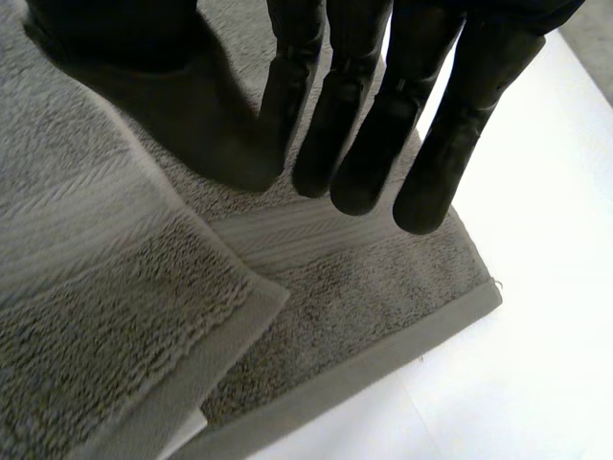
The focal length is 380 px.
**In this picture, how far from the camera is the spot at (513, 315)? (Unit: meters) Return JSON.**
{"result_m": 0.266}

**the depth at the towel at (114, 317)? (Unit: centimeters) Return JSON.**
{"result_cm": 15.6}

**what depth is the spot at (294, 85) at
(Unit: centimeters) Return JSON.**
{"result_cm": 13.8}

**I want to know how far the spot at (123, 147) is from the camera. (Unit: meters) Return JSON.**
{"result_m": 0.185}

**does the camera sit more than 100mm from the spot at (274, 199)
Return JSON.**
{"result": true}

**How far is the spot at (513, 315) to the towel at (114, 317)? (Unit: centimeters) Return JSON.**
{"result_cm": 25.4}

